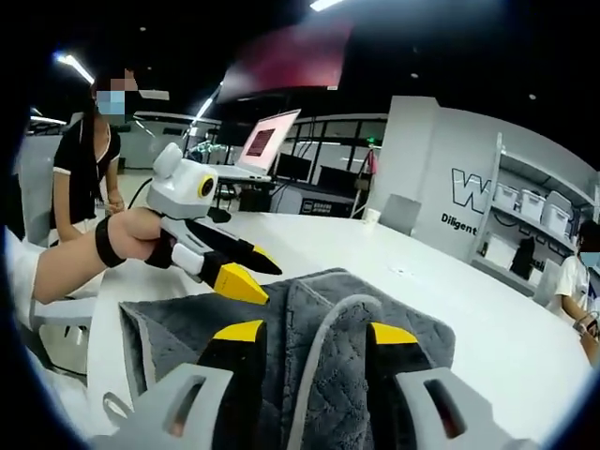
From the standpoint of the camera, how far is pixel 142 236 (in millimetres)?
168

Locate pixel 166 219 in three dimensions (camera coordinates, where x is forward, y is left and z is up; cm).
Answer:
(17.5, 15.7, 1.5)

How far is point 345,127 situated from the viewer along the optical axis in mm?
3765

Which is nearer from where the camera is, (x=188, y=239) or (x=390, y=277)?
(x=188, y=239)

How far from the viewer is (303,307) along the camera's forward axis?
20.7 centimetres

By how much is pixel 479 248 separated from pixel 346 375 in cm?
248.8

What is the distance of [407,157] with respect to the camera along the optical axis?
2.291 m

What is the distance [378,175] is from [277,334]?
2.800 m

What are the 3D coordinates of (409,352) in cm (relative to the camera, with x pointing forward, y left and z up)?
(6.2, -4.0, -4.8)

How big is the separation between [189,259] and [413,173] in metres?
2.681

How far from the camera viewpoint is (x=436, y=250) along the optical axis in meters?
0.857

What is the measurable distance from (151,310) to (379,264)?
0.478 metres

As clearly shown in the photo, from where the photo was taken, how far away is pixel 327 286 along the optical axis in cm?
29.4

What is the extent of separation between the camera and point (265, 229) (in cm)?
53.2

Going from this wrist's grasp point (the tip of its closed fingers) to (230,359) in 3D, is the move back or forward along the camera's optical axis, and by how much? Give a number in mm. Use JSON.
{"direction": "back", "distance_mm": 61}

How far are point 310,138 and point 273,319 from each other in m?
4.937

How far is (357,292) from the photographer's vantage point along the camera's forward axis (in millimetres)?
297

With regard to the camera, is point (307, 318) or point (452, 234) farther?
point (452, 234)

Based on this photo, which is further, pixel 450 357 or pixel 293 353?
pixel 450 357

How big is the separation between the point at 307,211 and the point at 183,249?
2237 millimetres

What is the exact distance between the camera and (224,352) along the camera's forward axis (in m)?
0.071

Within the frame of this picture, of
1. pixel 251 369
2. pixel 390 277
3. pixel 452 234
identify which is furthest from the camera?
pixel 452 234

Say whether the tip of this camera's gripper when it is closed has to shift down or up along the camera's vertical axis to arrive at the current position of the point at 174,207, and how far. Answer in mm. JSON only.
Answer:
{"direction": "up", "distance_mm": 84}

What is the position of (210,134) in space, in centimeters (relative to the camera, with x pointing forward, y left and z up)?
(466.3, 285.7, 285.8)

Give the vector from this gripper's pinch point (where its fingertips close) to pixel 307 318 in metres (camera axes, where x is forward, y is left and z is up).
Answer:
(0.064, 0.014, -0.031)

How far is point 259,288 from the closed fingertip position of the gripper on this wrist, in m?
0.073

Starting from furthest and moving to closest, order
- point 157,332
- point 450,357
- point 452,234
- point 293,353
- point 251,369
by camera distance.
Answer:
point 452,234 → point 450,357 → point 293,353 → point 157,332 → point 251,369
